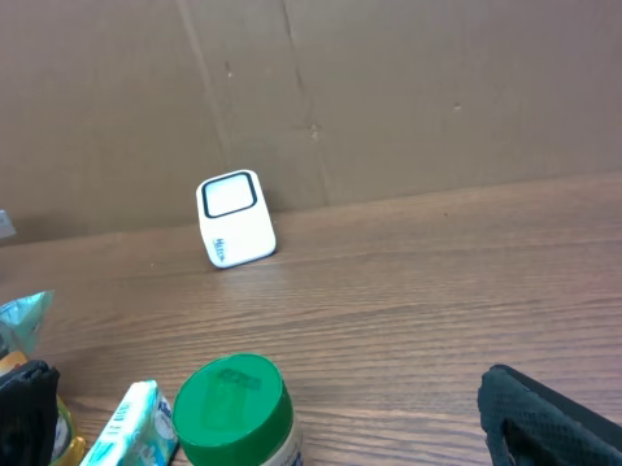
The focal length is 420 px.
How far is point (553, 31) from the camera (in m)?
0.474
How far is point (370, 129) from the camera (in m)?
0.583
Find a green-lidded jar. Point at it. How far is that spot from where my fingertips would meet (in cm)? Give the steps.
Where the fingertips would meet: pixel (278, 385), depth ≈ 9.5 cm
Green-lidded jar: pixel (235, 419), depth ≈ 22.1 cm
Forward = object depth - fingertip depth = 22.1 - 9.5 = 12.6 cm
Right of the fingertips ≈ -2.3 cm
Down from the fingertips ≈ 6.5 cm
Straight-line distance = sqrt(forward^2 + right^2 + down^2) = sqrt(12.6^2 + (-2.3)^2 + 6.5^2) = 14.4 cm
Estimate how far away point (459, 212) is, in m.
0.535
